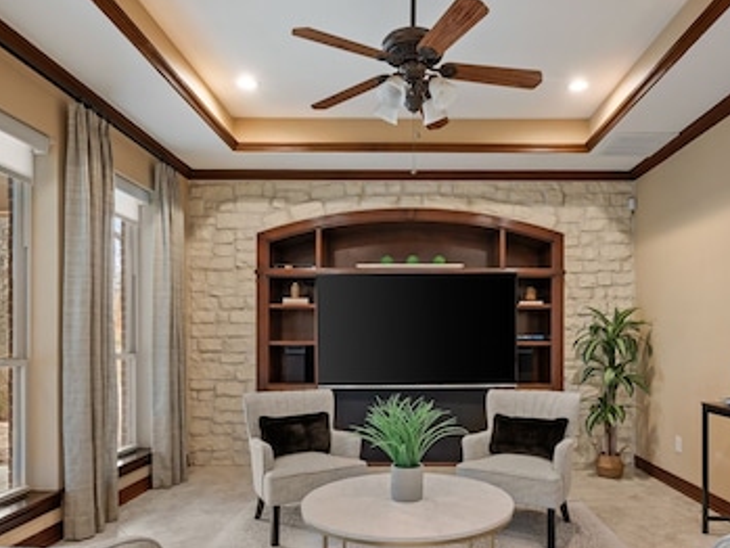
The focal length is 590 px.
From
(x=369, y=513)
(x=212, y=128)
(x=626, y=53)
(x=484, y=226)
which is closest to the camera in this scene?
(x=369, y=513)

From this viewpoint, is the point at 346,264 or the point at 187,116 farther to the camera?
the point at 346,264

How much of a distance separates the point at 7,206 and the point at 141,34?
1273mm

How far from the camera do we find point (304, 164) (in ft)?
17.3

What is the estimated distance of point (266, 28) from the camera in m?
3.58

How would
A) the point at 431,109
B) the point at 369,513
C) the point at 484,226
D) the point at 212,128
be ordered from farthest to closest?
the point at 484,226 > the point at 212,128 > the point at 431,109 > the point at 369,513

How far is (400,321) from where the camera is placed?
520cm

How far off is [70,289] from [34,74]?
1.18 meters

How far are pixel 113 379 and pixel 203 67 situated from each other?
2115 millimetres

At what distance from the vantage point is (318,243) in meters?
5.37

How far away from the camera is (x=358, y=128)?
4.97 meters

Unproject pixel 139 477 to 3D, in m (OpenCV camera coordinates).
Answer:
(-1.68, 1.55, 4.47)

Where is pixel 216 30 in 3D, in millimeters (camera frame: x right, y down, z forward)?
(-833, -1380, 3632)

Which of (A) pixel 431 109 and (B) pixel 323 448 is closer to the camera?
(A) pixel 431 109

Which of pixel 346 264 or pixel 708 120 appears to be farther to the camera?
pixel 346 264

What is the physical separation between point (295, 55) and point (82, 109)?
1.32m

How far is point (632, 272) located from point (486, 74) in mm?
3094

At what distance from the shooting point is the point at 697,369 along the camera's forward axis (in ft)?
13.3

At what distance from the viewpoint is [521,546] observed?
3.11 m

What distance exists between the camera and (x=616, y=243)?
5233 mm

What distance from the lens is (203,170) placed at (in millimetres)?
5478

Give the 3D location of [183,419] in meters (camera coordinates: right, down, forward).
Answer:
(-1.47, 1.21, 4.90)

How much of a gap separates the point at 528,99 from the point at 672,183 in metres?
1.35
